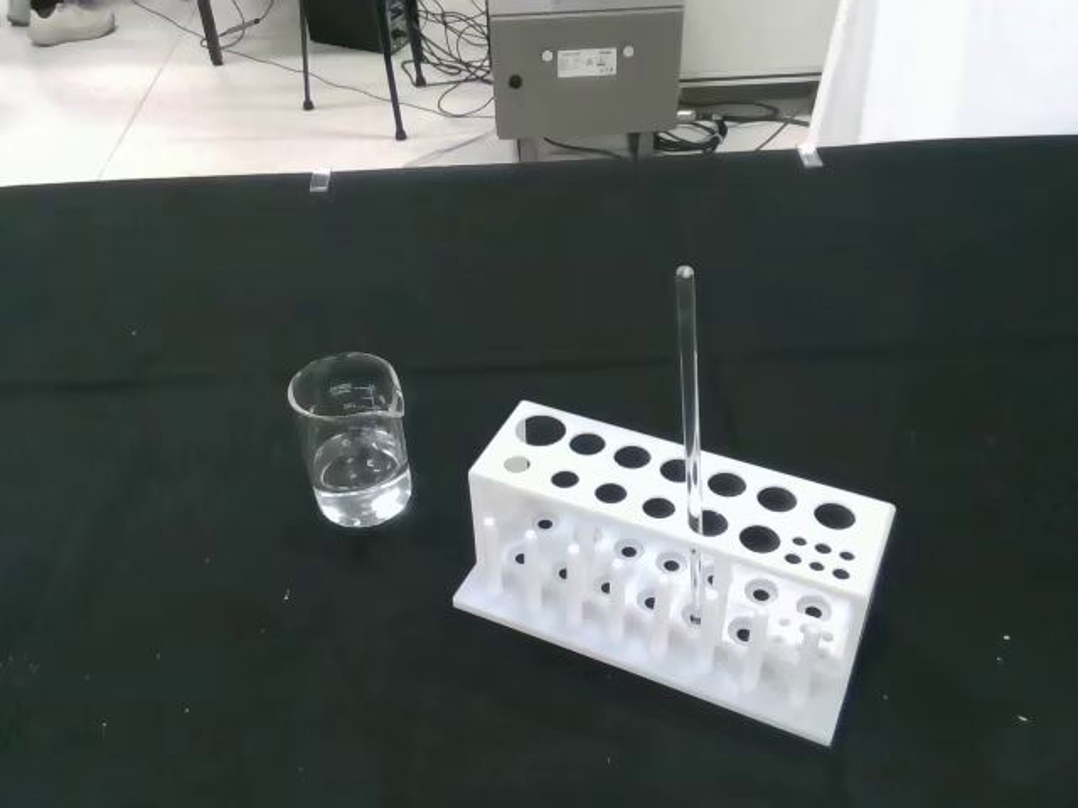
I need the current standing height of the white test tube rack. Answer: 9.2 cm
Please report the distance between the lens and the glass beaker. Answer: 69.1 cm
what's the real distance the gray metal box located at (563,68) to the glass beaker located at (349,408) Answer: 198.3 cm
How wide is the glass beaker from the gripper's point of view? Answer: 6.3 cm
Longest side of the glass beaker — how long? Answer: 11.5 cm
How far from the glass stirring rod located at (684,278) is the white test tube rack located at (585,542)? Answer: 19.2 cm
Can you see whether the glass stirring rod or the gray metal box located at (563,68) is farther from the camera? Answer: The gray metal box
